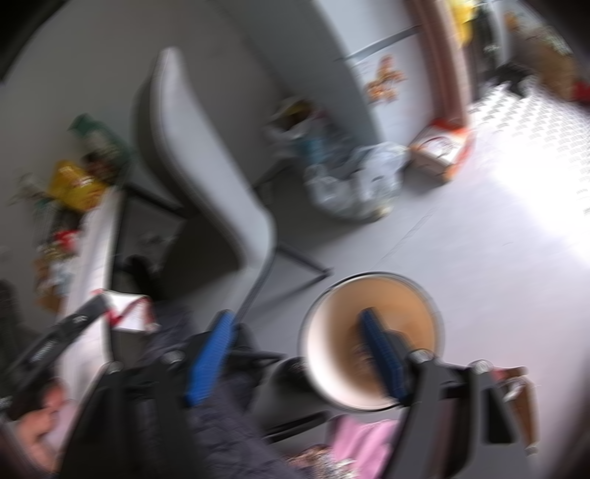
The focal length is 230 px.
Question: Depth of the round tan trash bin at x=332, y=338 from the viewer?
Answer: About 47.2cm

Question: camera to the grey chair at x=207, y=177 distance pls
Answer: About 34.9cm

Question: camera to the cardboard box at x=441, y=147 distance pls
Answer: About 71.4cm

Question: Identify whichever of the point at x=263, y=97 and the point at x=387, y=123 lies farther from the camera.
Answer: The point at x=263, y=97

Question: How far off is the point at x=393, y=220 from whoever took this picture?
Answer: About 83.1cm

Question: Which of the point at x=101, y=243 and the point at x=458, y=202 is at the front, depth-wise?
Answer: The point at x=101, y=243

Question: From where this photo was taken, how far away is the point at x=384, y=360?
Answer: About 7.9cm

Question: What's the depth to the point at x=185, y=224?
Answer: About 74.0cm

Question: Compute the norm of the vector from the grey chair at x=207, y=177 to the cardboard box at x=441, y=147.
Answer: About 88.5cm

